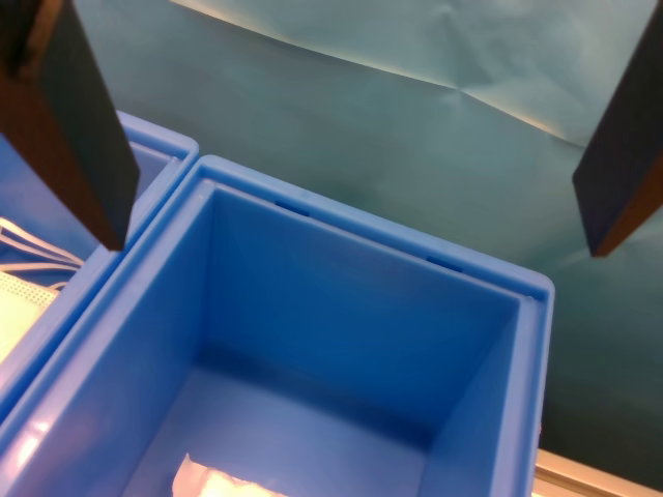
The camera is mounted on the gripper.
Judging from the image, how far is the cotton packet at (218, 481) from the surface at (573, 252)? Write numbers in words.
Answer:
Twenty-eight centimetres.
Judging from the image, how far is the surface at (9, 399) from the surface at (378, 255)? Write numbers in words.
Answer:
Fourteen centimetres.
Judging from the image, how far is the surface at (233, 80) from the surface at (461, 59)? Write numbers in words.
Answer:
Fourteen centimetres.
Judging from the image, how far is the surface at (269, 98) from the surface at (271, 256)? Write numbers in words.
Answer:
Seventeen centimetres.
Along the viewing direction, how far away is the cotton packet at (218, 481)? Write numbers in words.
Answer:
Thirty centimetres.
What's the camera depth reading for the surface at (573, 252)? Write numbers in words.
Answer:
Forty-four centimetres.
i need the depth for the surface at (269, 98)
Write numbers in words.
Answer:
Forty-two centimetres.
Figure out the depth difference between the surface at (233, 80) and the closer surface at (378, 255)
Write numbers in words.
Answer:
Fifteen centimetres.
